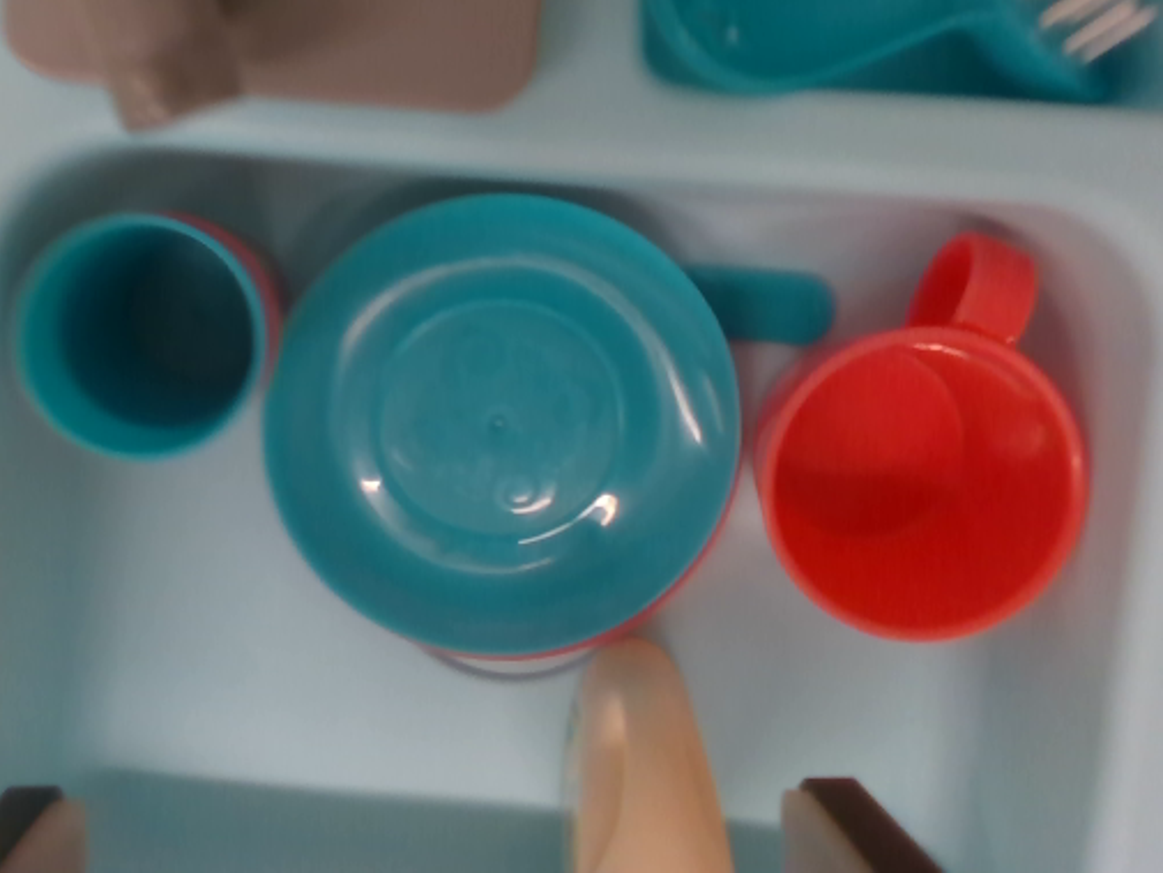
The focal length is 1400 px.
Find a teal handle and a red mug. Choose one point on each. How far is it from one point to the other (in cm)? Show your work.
Teal handle: at (761, 307), depth ≈ 28.3 cm
Red mug: at (920, 505), depth ≈ 28.2 cm
Difference across the image ≈ 5.0 cm
Depth difference = 28.3 - 28.2 = 0.1 cm
Straight-line distance = sqrt(difference across the image^2 + depth difference^2) = sqrt(5.0^2 + 0.1^2) = 5.0 cm
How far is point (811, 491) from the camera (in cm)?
28.1
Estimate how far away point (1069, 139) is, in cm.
24.6
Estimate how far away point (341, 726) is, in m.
0.304
